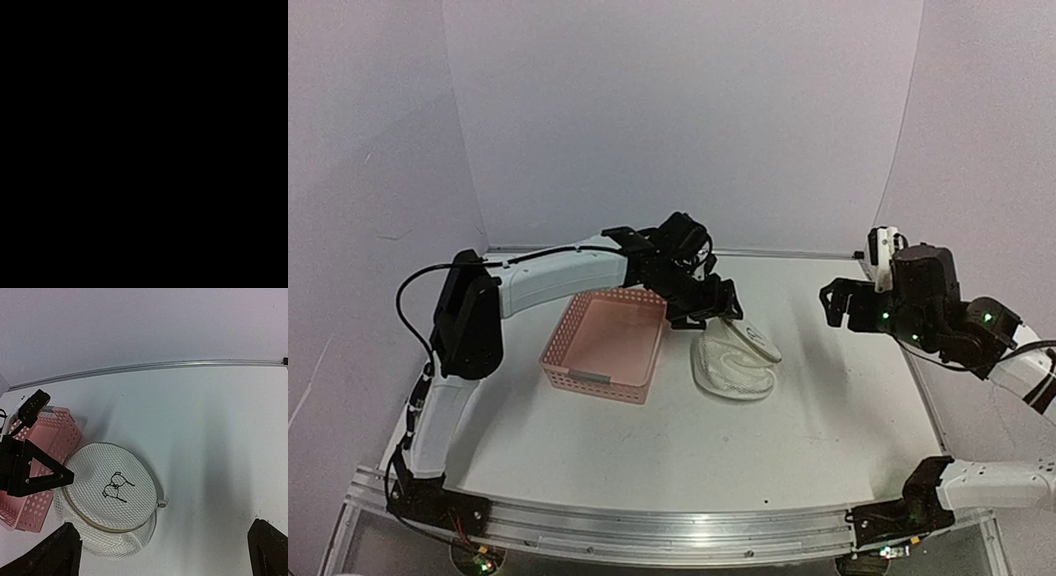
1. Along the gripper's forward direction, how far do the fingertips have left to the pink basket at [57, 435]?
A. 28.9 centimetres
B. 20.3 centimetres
A.
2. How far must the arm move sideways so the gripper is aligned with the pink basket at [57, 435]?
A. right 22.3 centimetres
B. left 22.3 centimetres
B.
